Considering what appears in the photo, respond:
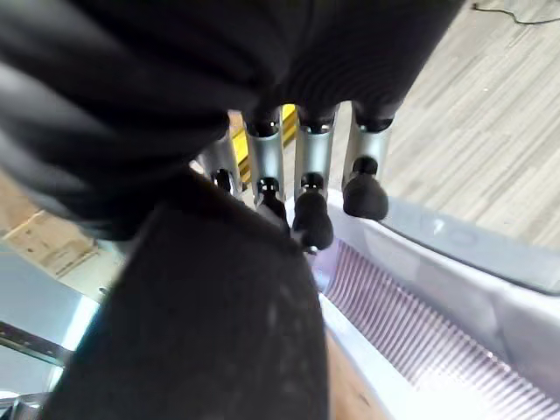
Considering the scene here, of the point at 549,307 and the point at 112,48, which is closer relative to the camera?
the point at 112,48

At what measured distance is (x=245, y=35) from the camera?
5.2cm

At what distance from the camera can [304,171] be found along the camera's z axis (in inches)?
5.02

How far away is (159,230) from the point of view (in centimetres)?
6.4

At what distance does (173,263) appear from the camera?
0.208 ft

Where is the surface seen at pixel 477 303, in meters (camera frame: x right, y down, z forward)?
(0.112, 0.042, 0.147)

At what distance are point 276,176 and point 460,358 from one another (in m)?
0.152

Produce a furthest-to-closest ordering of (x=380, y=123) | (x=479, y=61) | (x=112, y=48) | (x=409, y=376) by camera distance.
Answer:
(x=479, y=61)
(x=409, y=376)
(x=380, y=123)
(x=112, y=48)

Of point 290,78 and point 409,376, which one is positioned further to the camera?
point 409,376

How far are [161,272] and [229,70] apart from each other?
4.6 centimetres

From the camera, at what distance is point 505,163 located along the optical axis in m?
0.646

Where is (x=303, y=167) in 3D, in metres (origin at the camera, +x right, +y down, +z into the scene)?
(0.017, -0.026, 0.126)

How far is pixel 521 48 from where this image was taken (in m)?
0.806

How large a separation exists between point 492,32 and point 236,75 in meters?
1.301

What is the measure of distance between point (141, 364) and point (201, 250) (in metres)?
0.025

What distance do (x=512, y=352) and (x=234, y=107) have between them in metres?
0.202

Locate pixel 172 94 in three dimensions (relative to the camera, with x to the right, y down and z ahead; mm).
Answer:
(-18, -25, 53)

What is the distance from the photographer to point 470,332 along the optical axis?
158mm

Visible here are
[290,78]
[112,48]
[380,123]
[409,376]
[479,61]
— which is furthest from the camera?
[479,61]

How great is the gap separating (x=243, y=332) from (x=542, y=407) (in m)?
0.223

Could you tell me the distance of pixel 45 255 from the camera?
104.4 cm

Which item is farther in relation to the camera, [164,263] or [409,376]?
[409,376]

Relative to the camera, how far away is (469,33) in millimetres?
979
